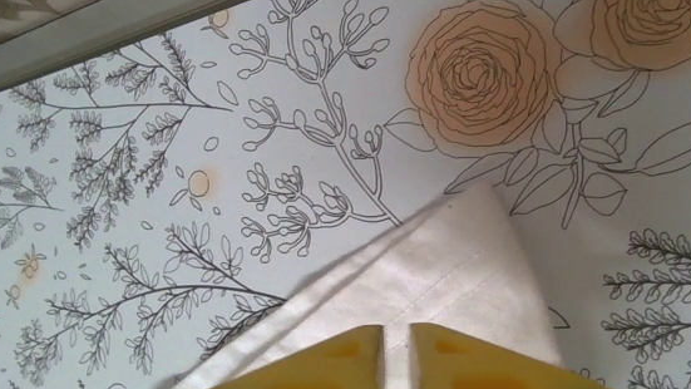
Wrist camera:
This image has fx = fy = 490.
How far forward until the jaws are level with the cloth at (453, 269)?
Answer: It's 0.029 m.
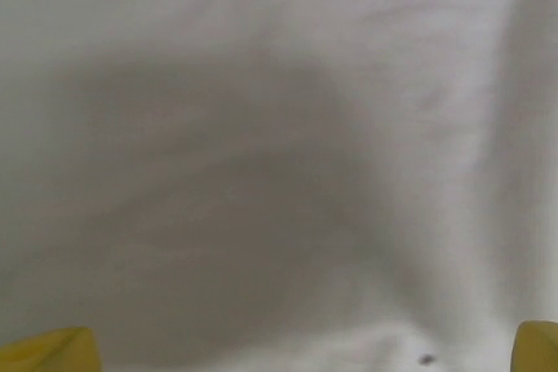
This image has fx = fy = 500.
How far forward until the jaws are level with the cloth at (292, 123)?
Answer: It's 0.067 m.
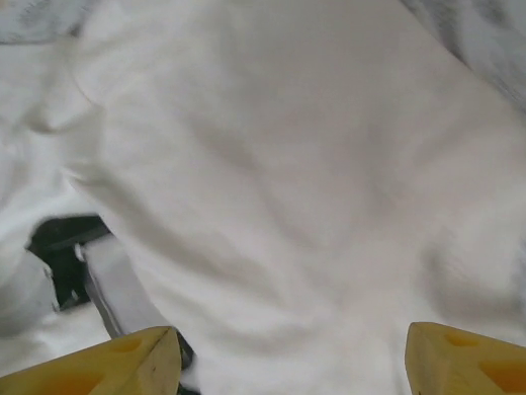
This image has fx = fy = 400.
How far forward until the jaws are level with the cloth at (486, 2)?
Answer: It's 0.123 m.
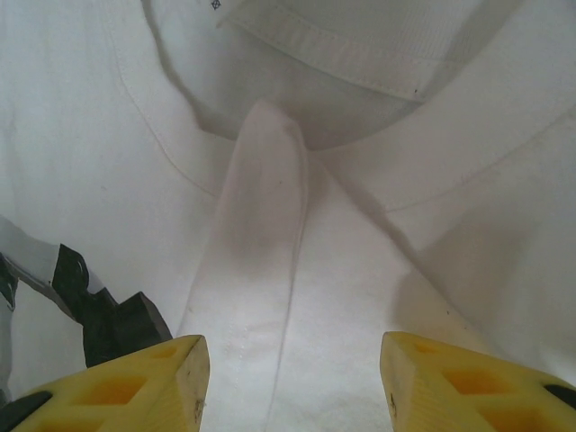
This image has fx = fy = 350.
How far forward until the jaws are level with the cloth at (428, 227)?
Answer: It's 0.018 m.
